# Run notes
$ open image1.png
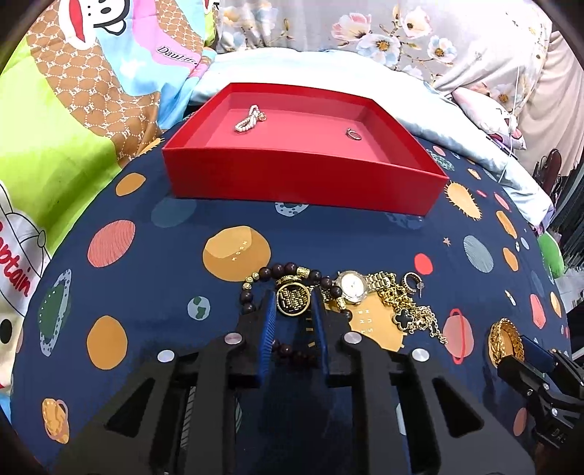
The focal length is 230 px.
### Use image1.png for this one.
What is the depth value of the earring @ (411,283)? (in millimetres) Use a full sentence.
From where the picture was taken, the earring @ (411,283) is about 147 mm away.

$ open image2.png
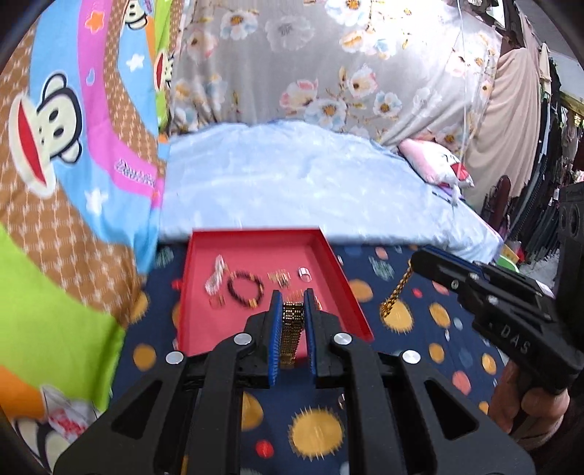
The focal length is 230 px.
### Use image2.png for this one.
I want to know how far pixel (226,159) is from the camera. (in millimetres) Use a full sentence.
The distance from the camera to pixel (226,159) comes out to 674 mm.

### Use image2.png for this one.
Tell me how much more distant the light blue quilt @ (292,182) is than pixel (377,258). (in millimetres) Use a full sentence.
The front-to-back separation from pixel (377,258) back to the light blue quilt @ (292,182) is 142 mm.

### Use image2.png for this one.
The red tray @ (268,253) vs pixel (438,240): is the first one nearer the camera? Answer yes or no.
yes

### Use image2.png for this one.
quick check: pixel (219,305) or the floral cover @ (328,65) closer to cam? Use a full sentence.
Of pixel (219,305) and the floral cover @ (328,65), nearest the camera position is pixel (219,305).

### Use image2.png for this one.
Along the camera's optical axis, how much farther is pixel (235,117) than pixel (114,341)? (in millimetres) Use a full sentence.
The distance from the camera to pixel (235,117) minus the distance to pixel (114,341) comes out to 765 mm.

